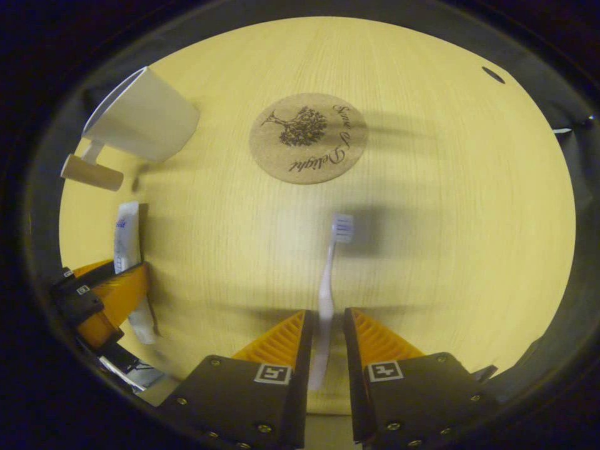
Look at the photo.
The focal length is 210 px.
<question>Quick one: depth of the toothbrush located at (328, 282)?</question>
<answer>13 cm</answer>
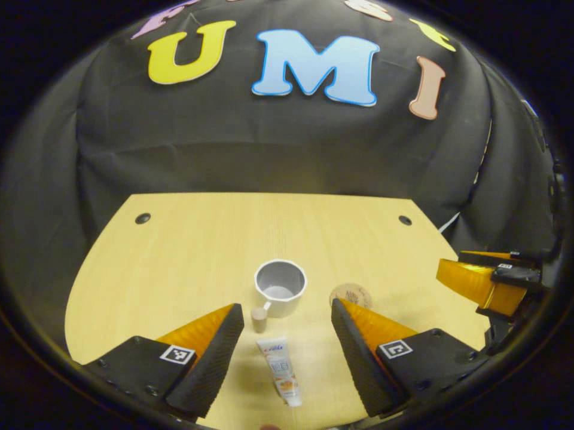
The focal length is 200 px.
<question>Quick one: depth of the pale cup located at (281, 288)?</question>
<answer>36 cm</answer>
